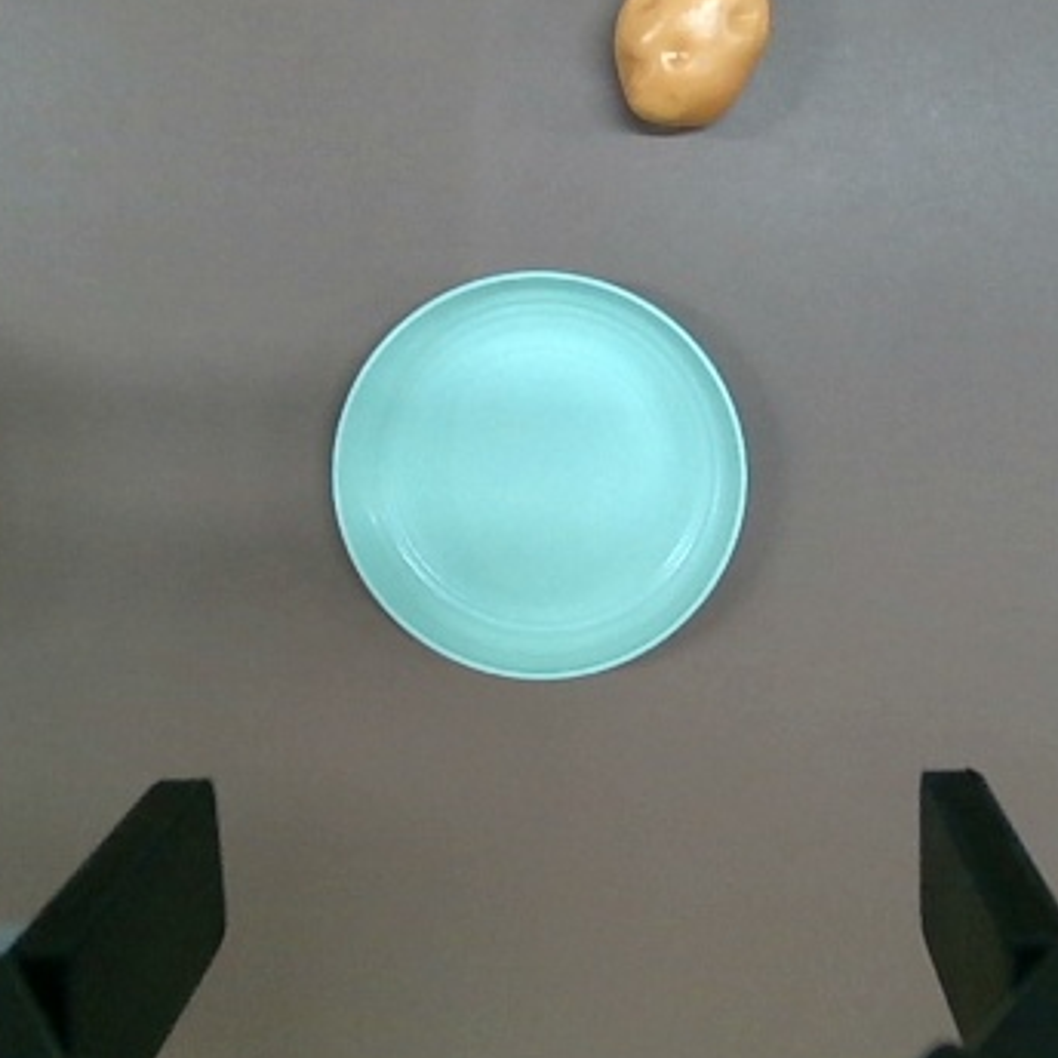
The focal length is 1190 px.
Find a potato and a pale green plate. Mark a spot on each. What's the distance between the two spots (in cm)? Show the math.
Potato: at (693, 23), depth: about 51.9 cm
Pale green plate: at (536, 438), depth: about 58.1 cm
Difference across the image: about 20.1 cm
Depth difference = 58.1 - 51.9 = 6.2 cm
Straight-line distance = sqrt(difference across the image^2 + depth difference^2) = sqrt(20.1^2 + 6.2^2) = 21.0 cm
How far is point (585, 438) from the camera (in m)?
0.58
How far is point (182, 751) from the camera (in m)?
0.60
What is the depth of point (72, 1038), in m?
0.10
